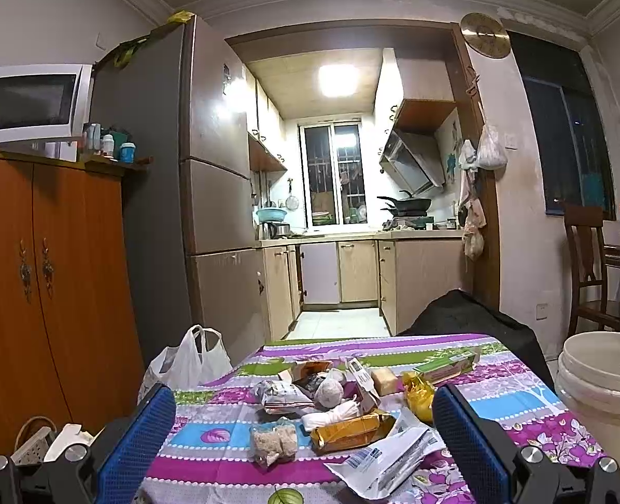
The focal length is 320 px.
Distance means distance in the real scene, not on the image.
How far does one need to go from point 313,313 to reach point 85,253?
2646mm

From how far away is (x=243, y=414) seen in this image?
0.426 m

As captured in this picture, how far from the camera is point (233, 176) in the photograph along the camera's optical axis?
135.0cm

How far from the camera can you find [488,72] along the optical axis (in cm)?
144.8

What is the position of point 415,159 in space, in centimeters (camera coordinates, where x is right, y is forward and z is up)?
(84.9, 241.7, 76.3)

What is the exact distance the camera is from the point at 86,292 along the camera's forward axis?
2.557 feet

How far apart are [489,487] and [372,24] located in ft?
6.852

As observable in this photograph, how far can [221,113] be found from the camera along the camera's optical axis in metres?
1.246

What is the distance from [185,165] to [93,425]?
90.3 cm

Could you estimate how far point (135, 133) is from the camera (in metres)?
1.061

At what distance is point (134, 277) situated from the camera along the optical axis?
1.048 metres

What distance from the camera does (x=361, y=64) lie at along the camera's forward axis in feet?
7.954

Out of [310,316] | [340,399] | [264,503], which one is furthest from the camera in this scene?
[310,316]

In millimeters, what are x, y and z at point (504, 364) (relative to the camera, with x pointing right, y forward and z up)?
(375, 499, -203)

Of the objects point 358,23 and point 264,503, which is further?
point 358,23

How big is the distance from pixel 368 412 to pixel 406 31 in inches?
82.11

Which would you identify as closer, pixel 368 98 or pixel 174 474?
pixel 174 474

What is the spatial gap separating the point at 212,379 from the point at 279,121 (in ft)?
10.368

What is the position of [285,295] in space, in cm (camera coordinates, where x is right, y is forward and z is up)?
(-19.3, 252.3, -34.5)

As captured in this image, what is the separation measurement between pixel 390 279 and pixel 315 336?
78.1cm

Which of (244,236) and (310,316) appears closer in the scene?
(244,236)

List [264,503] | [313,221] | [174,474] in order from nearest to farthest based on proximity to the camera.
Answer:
[264,503]
[174,474]
[313,221]

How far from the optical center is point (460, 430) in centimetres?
8.0
